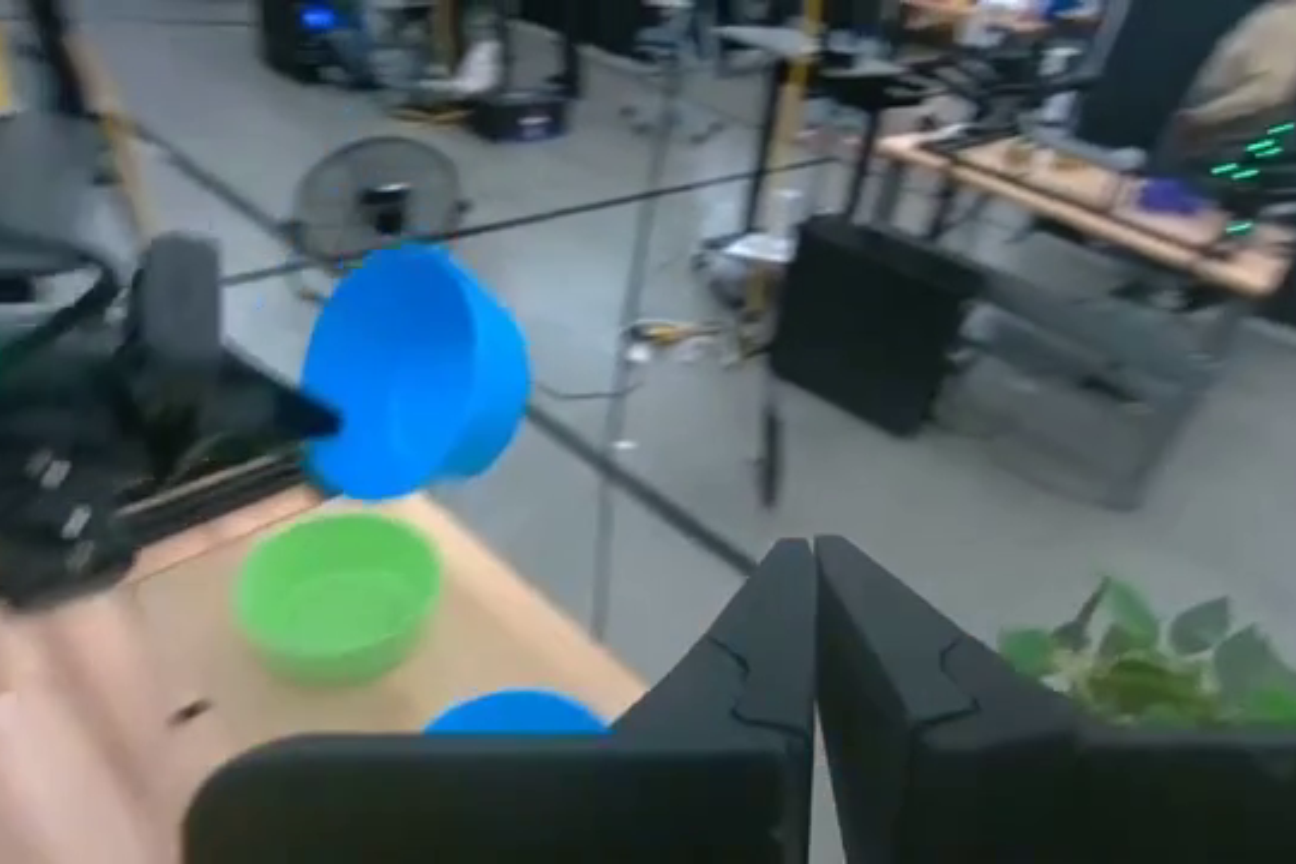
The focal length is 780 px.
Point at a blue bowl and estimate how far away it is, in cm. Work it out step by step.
Pixel: (418, 373)
Endpoints: (403, 248), (425, 482)
Span in pixels = √((425 − 403)² + (482 − 248)²) = 235 px
Physical span ≈ 11.0 cm
Depth = focal length × physical span ÷ span in pixels = 780 × 11.0 ÷ 235 = 36.5 cm
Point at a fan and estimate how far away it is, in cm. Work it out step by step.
Pixel: (380, 195)
Endpoints: (289, 225), (456, 171)
Span in pixels = √((456 − 289)² + (225 − 171)²) = 176 px
Physical span ≈ 54.7 cm
Depth = focal length × physical span ÷ span in pixels = 780 × 54.7 ÷ 176 = 242.4 cm
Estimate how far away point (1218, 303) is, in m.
2.57
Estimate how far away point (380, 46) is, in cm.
440.4
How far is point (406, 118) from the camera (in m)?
4.24
